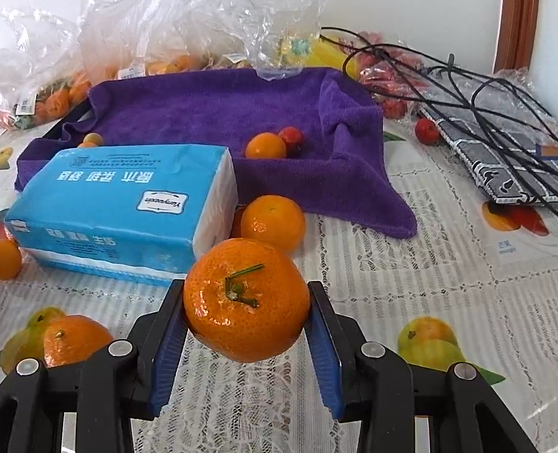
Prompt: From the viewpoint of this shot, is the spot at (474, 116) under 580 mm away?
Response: Yes.

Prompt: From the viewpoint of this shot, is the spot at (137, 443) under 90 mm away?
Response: No.

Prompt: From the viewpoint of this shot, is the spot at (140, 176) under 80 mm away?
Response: No.

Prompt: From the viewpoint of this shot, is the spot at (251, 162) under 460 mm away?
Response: Yes.

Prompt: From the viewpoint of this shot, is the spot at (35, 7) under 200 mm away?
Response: No.

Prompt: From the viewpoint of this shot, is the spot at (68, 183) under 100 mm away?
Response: No.

